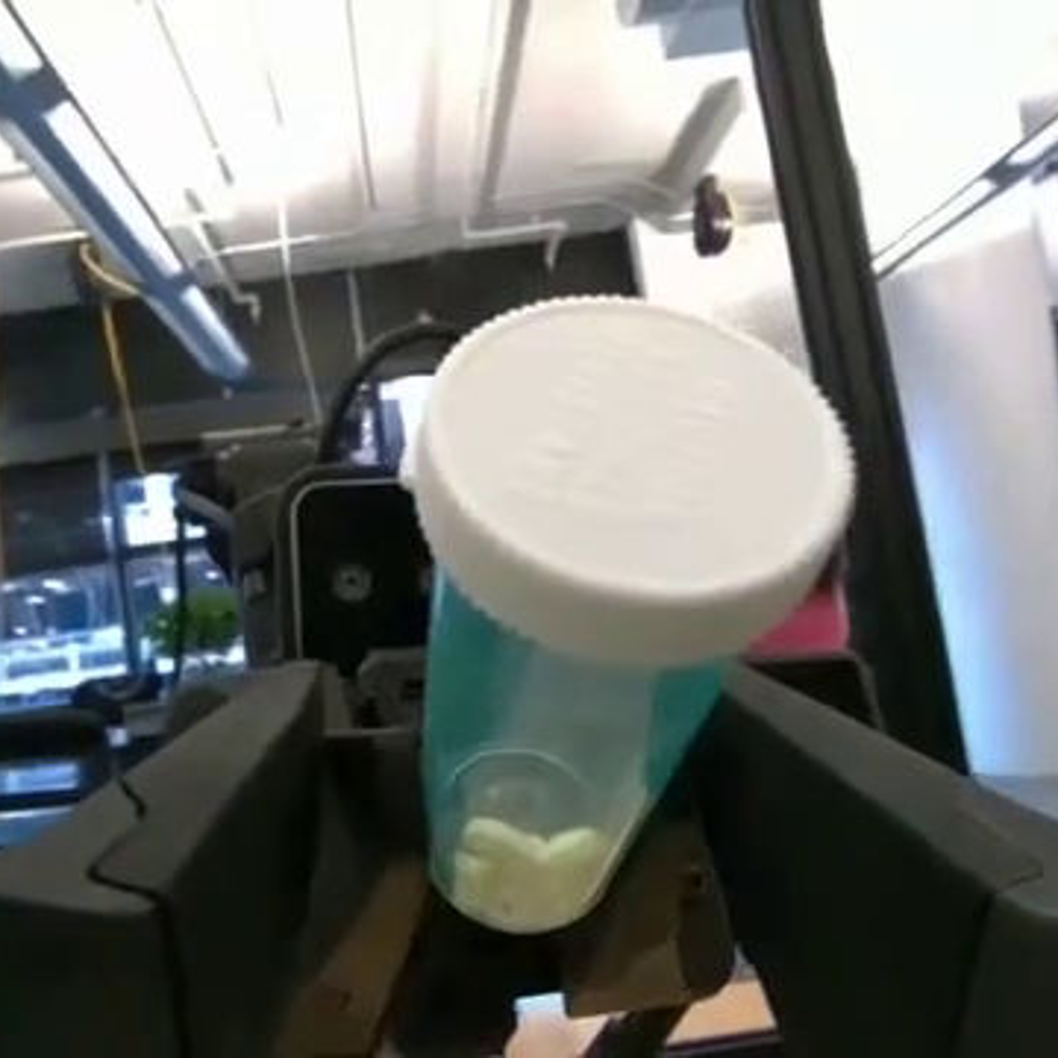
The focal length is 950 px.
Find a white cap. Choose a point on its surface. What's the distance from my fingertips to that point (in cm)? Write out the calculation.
Where the fingertips would meet: pixel (506, 704), depth: about 11.0 cm
White cap: pixel (627, 459), depth: about 5.1 cm
Ahead = object depth - fingertip depth = 5.1 - 11.0 = -5.9 cm
Right of the fingertips: about 0.1 cm
Down from the fingertips: about -2.3 cm
Distance = sqrt(ahead^2 + right^2 + down^2) = sqrt((-5.9)^2 + 0.1^2 + (-2.3)^2) = 6.3 cm
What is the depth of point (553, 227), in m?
4.533
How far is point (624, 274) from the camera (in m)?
4.654
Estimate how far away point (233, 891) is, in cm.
7.0
